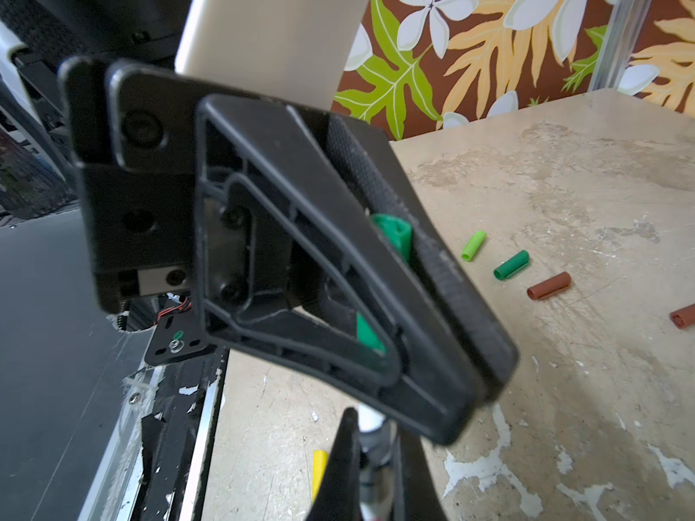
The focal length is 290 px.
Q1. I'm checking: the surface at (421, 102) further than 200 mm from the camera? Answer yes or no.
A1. Yes

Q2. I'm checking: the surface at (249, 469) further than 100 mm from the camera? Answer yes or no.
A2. Yes

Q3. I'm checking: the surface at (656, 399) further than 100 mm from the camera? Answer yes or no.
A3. Yes

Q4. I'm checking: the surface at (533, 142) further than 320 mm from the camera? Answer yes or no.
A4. Yes

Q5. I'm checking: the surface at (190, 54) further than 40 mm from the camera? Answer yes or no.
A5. Yes

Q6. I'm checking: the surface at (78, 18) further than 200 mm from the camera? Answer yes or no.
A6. No

